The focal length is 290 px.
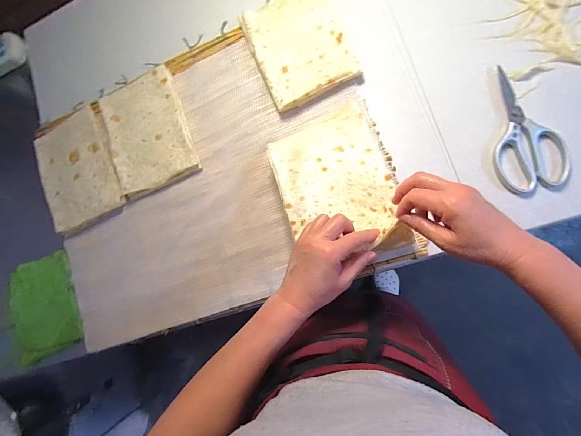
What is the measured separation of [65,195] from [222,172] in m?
0.37

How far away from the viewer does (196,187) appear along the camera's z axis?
0.57 meters

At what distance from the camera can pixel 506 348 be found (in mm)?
1204

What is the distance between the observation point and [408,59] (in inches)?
19.82

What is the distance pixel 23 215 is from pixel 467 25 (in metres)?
1.61

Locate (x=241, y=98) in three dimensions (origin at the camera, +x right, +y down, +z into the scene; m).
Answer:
(-0.095, -0.233, 0.565)

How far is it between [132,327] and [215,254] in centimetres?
25.4

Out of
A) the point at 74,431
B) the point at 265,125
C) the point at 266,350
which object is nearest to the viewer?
the point at 266,350

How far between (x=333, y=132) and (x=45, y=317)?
763mm

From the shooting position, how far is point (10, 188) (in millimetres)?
1088

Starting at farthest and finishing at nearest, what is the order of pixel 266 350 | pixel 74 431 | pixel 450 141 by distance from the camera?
pixel 74 431 → pixel 450 141 → pixel 266 350

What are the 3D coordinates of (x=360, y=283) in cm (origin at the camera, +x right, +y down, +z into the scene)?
(29.2, 27.5, 121.3)

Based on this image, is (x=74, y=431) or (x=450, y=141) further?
(x=74, y=431)

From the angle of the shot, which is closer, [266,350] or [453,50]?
[266,350]

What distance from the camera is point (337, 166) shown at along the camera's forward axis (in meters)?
0.45

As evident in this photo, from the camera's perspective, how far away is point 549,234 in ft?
3.84

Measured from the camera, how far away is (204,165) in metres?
0.57

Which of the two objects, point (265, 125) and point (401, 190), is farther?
point (265, 125)

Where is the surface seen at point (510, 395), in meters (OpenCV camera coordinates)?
(0.899, 0.726, 1.187)

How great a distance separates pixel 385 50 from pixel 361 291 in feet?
3.06

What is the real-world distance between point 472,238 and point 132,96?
0.65m

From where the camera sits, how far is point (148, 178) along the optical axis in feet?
1.89

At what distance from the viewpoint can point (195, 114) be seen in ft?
1.90
